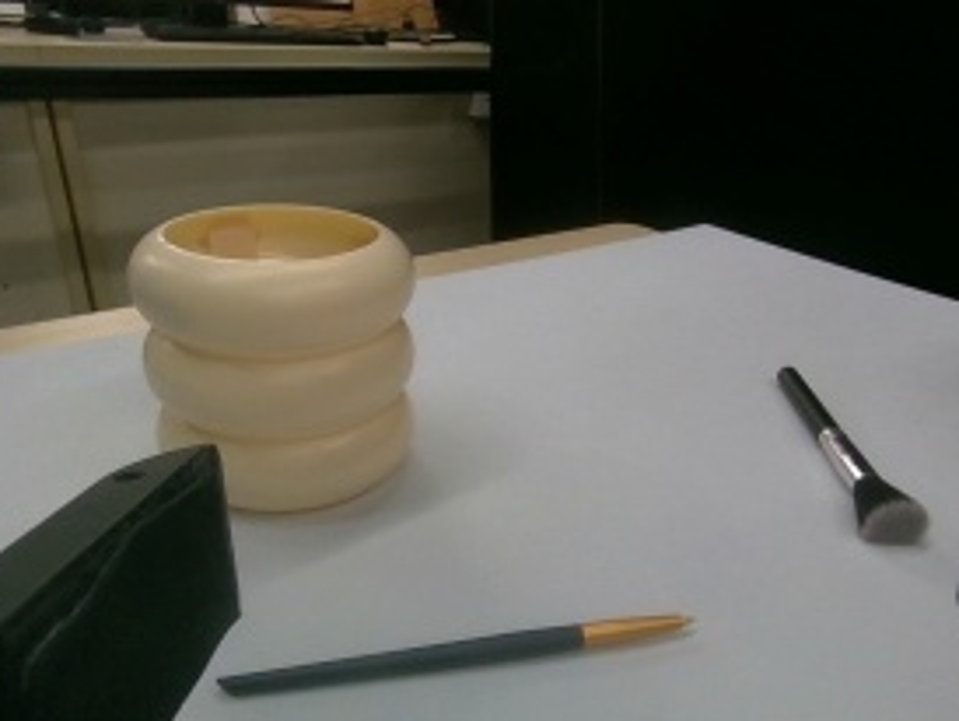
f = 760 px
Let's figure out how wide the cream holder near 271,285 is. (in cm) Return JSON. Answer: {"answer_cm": 9.5}
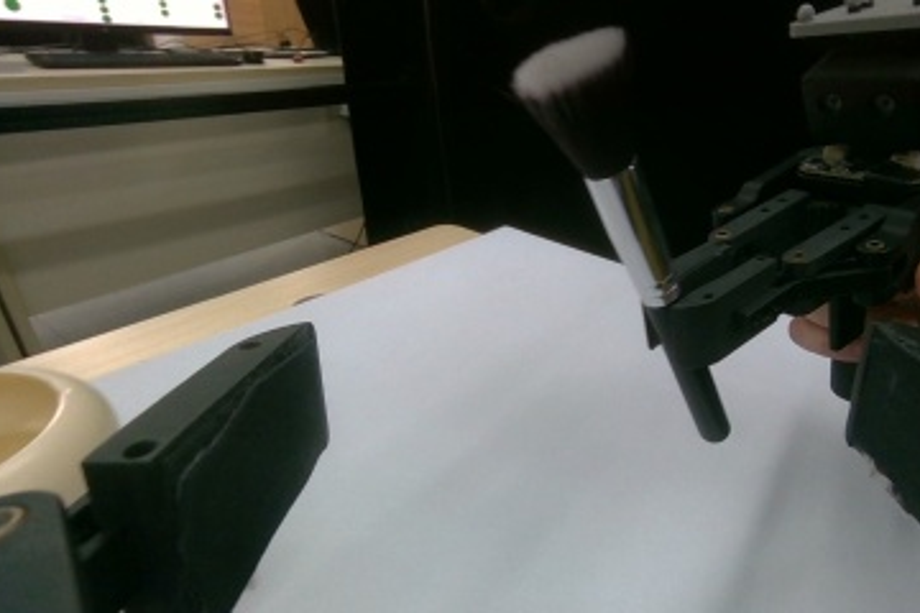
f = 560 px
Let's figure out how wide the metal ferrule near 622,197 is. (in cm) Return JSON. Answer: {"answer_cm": 1.2}
